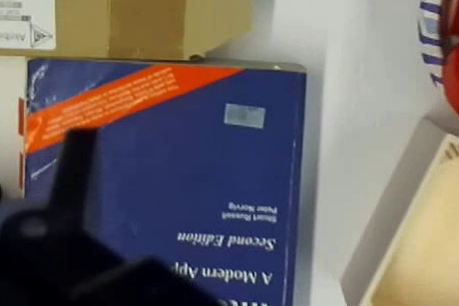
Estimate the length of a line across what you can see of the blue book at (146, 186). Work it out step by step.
True size ~ 18.7 cm
Edge pixels: (24, 179), (299, 196)
Size in the image = sqrt((299 - 24)**2 + (196 - 179)**2) = 276 px
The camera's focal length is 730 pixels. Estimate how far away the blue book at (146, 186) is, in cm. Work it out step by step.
Distance = focal length * true size / size in the image = 730 * 18.7 / 276 = 49.5 cm
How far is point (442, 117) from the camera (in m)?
0.507
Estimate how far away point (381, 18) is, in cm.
50.4
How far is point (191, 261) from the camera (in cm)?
49.6
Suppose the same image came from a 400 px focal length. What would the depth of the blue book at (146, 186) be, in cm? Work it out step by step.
Distance = focal length * true size / size in the image = 400 * 18.7 / 276 = 27.1 cm
